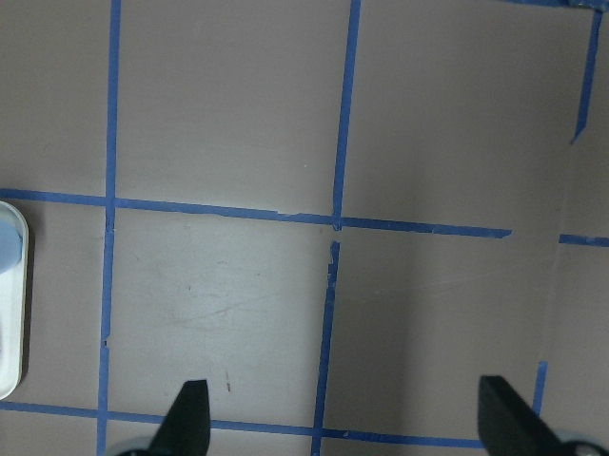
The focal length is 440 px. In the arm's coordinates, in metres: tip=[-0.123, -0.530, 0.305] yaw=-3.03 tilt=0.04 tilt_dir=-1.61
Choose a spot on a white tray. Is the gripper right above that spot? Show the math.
White tray: at (13, 277)
Spot straight below the gripper: (319, 263)
Error right in the image ≈ -0.324 m
Error up in the image ≈ -0.009 m
Image right, in the arm's axes = (cos(yaw), sin(yaw)) = (cos(-3.03), sin(-3.03)) = (-0.994, -0.111)
Image up, in the arm's axes = (-sin(yaw), cos(yaw)) = (0.111, -0.994)
Move = error right · image right + error up · image up = -0.324 · (-0.994, -0.111) + (-0.009) · (0.111, -0.994) = (0.321, 0.045) m
Target = tip + move = (-0.123, -0.530) + (0.321, 0.045) = (0.198, -0.485) m
Distance to move = √(0.321² + 0.045²) = 0.324 m
Lined up (within 0.02 m)? 0.324 ≥ 0.02, so no
